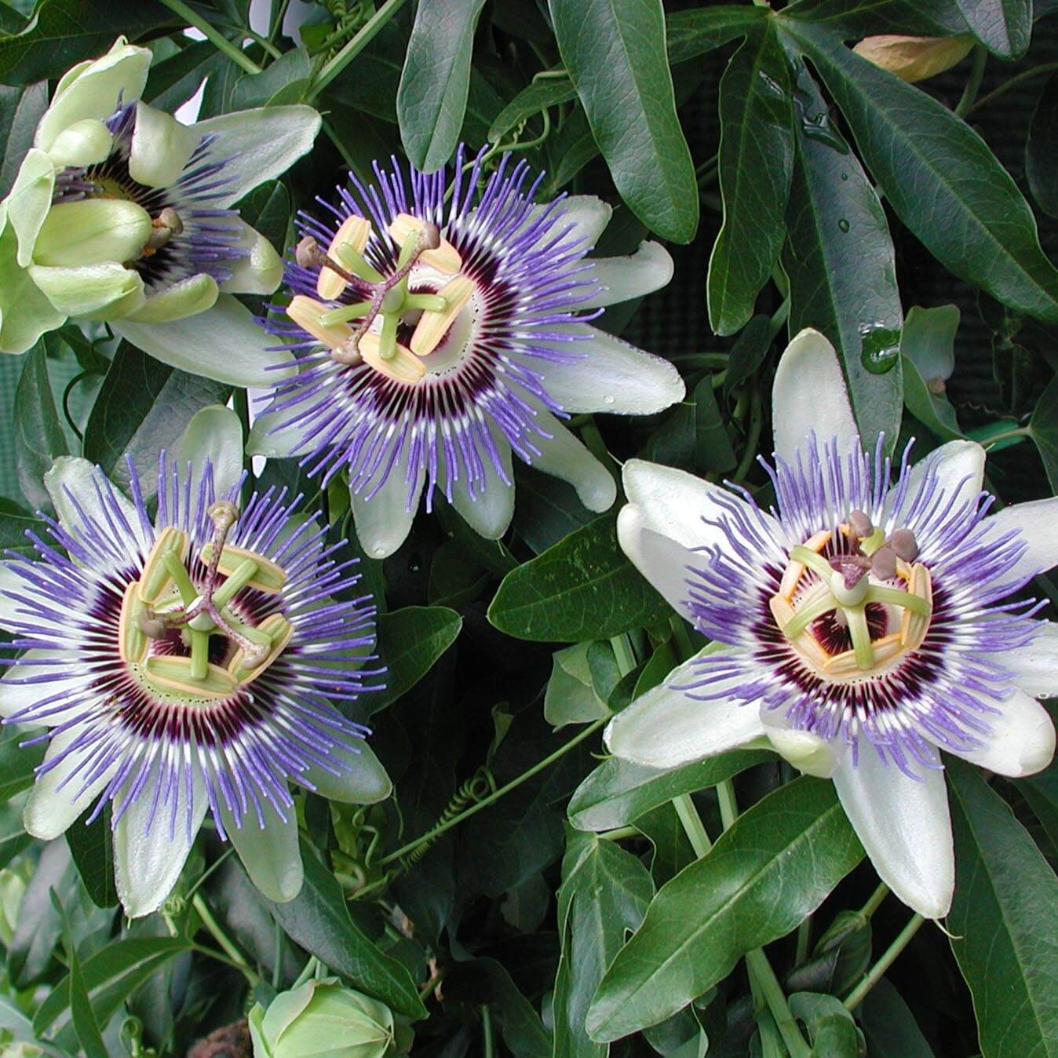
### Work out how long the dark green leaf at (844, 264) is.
~6.9 cm

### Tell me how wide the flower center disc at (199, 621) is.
~3.1 cm

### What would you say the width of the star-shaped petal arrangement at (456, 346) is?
~8.3 cm

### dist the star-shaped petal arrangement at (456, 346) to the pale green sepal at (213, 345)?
~4.4 cm

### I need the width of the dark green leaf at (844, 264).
~1.9 cm

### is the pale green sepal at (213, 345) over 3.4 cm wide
no

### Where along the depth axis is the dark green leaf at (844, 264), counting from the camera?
~33.4 cm

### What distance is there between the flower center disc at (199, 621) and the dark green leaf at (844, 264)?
~13.1 cm

